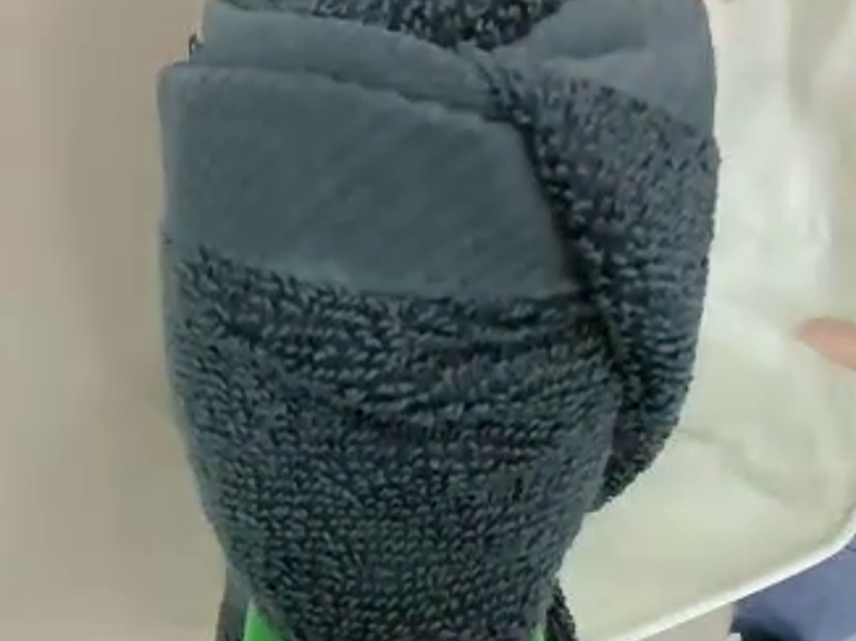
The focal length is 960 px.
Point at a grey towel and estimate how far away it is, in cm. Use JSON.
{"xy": [447, 408], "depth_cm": 9.6}
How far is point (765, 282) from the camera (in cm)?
42.9
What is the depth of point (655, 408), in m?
0.107
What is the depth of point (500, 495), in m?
0.101
